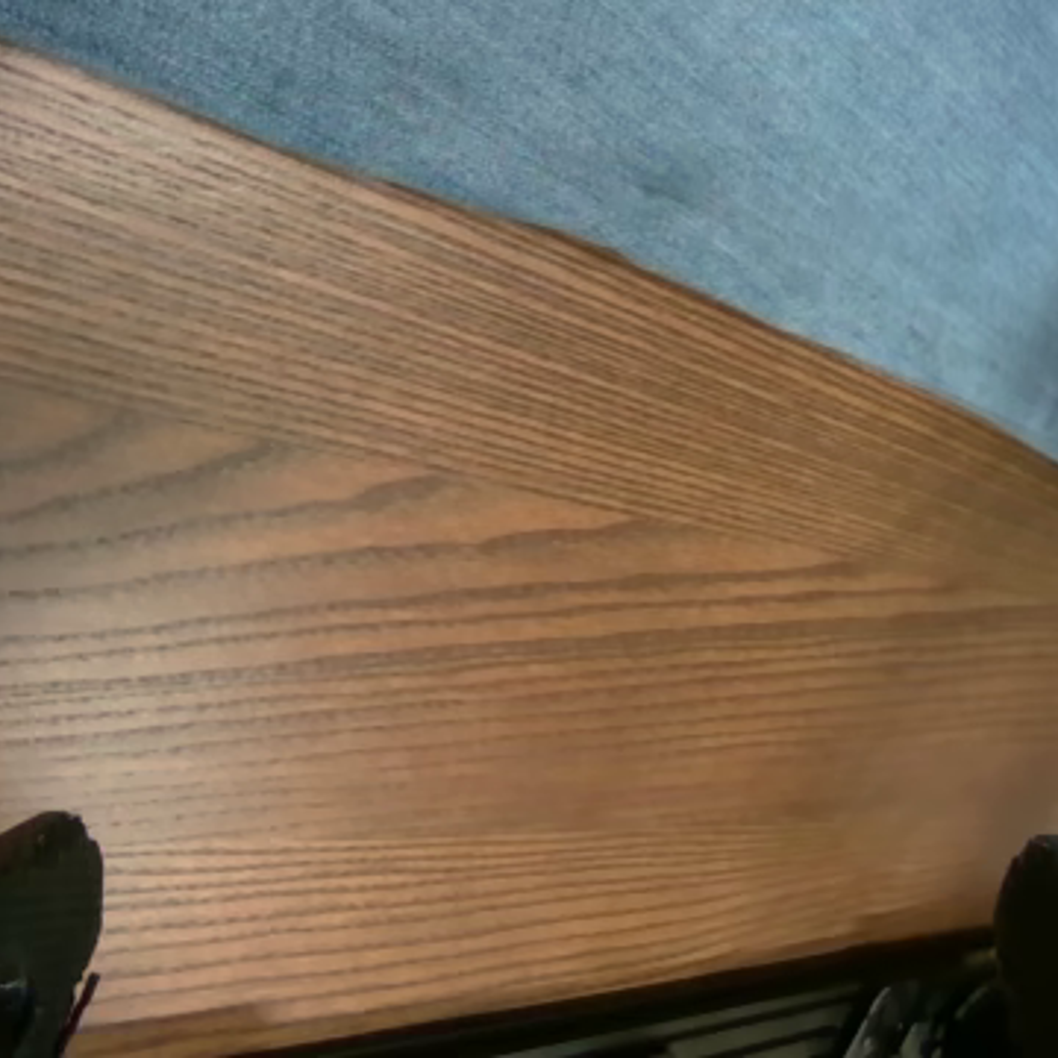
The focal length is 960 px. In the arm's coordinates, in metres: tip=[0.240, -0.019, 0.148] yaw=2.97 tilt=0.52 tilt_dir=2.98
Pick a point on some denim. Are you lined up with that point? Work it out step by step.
Denim: pixel (921, 174)
Going straight down, the gripper lands at: (207, 406)
Offset right in the image: about 0.222 m
Offset up in the image: about 0.044 m
Image right, in the arm's axes = (cos(yaw), sin(yaw)) = (cos(2.97), sin(2.97)) = (-0.985, 0.171)
Image up, in the arm's axes = (-sin(yaw), cos(yaw)) = (-0.171, -0.985)
Move = offset right * image right + offset up * image up = 0.222 * (-0.985, 0.171) + 0.044 * (-0.171, -0.985) = (-0.226, -0.005) m
Target = tip + move = (0.240, -0.019) + (-0.226, -0.005) = (0.014, -0.024) m
Distance to move = sqrt((-0.226)^2 + (-0.005)^2) = 0.226 m
Lined up (within 0.02 m)? 0.226 >= 0.02, so no
